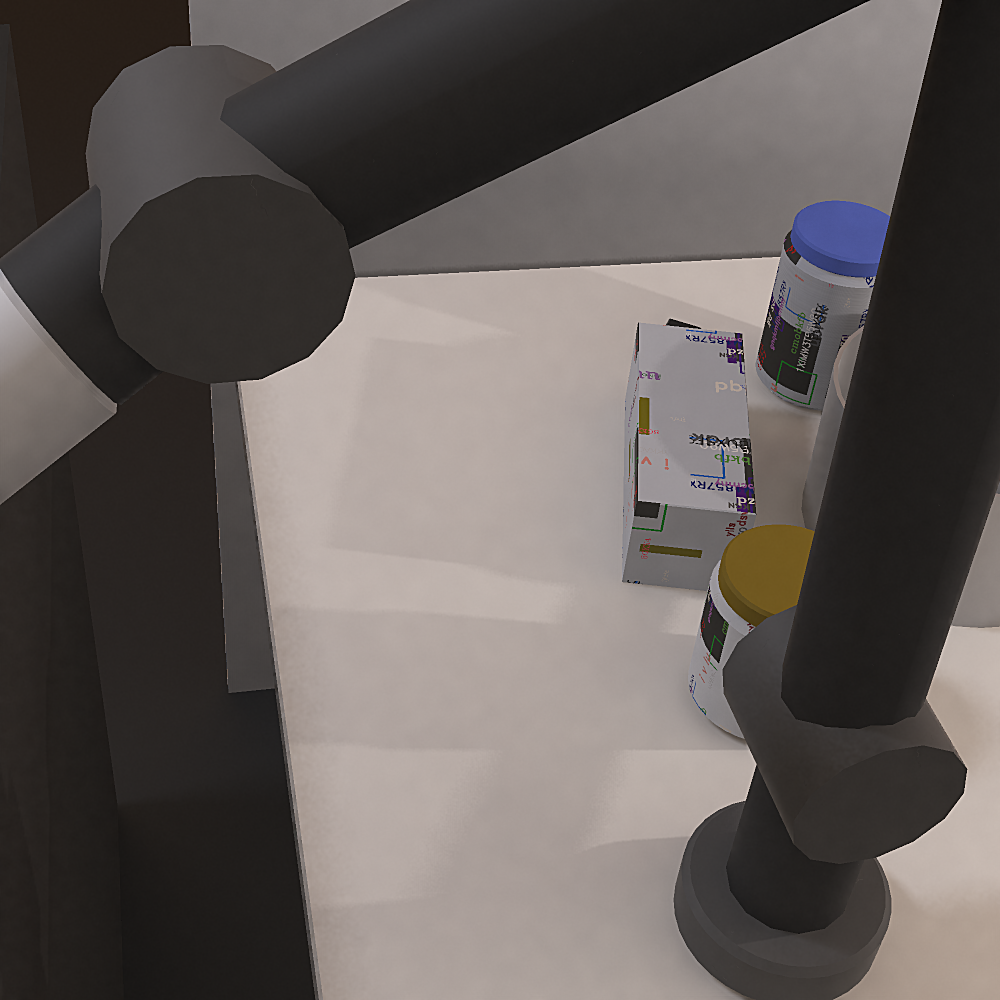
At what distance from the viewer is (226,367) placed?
54.9 centimetres

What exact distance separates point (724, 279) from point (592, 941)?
2.142 feet

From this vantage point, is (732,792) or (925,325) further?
(732,792)

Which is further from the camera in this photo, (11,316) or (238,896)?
(238,896)

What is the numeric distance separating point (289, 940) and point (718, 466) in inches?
31.64

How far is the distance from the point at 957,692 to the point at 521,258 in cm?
66.2

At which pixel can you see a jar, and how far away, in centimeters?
[819, 297], 111.3 centimeters

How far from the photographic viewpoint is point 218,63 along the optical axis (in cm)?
55.5

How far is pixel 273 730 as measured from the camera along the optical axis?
69.36 inches

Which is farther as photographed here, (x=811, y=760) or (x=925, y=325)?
(x=811, y=760)

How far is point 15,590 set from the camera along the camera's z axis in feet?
2.73

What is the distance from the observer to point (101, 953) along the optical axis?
125.5 cm

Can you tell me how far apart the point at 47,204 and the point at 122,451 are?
0.64 meters

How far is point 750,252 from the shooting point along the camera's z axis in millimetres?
1524

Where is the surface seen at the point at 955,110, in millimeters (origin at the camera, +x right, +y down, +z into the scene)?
(146, -125, 501)

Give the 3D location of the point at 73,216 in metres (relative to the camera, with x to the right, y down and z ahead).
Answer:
(-0.146, -0.097, 0.534)

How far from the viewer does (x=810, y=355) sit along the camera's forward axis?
114.5 centimetres

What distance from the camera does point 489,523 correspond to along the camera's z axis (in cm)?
106.0
